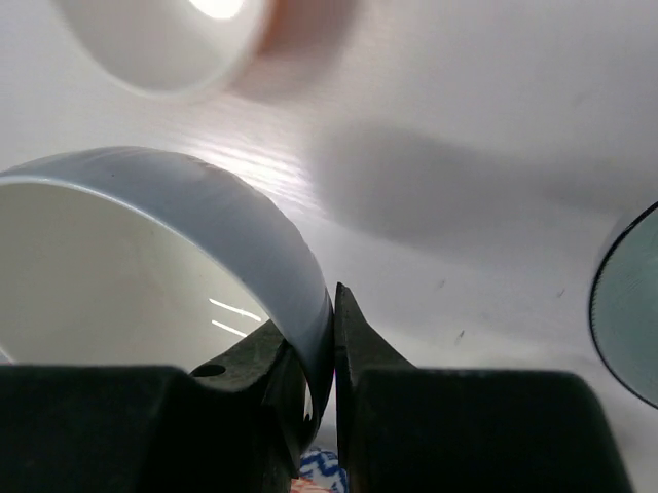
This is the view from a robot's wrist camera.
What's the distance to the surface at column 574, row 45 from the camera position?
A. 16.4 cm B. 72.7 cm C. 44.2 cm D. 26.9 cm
A. 16.4 cm
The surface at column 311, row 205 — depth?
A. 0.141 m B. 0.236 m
B. 0.236 m
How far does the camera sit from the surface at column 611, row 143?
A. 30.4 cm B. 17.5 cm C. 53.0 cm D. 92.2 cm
B. 17.5 cm
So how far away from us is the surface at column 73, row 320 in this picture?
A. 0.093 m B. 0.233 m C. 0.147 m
C. 0.147 m
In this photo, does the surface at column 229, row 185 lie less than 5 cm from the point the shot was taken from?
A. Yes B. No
B. No
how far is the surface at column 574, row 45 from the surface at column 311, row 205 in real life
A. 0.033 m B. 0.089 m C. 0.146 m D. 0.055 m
C. 0.146 m
